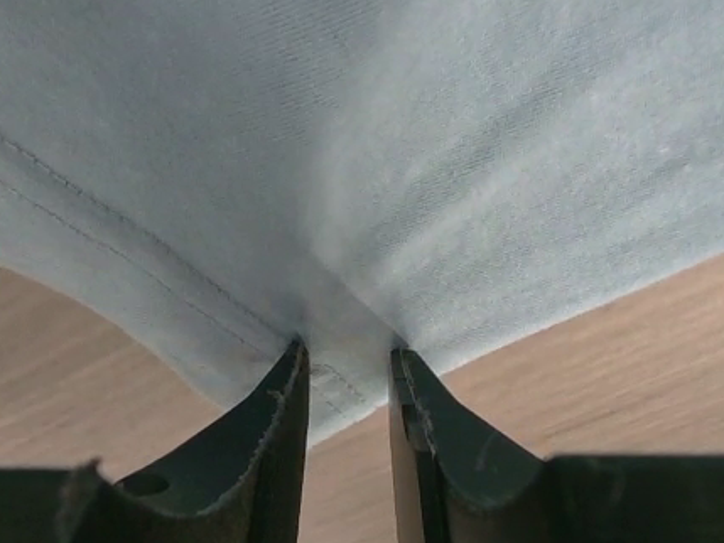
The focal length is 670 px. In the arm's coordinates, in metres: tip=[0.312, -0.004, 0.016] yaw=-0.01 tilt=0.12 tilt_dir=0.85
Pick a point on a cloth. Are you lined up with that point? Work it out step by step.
Cloth: at (436, 108)
Going straight down, the gripper lands at: (352, 345)
Gap right in the picture ~ 0.014 m
Gap up in the picture ~ 0.059 m
Picture right, in the arm's axes = (cos(yaw), sin(yaw)) = (cos(-0.01), sin(-0.01)) = (1.000, -0.010)
Picture up, in the arm's axes = (-sin(yaw), cos(yaw)) = (0.010, 1.000)
Move = gap right * picture right + gap up * picture up = 0.014 * (1.000, -0.010) + 0.059 * (0.010, 1.000) = (0.015, 0.059) m
Target = tip + move = (0.312, -0.004) + (0.015, 0.059) = (0.327, 0.055) m
Length of the move = sqrt(0.015**2 + 0.059**2) = 0.061 m
Lined up (within 0.02 m)? 0.061 >= 0.02, so no
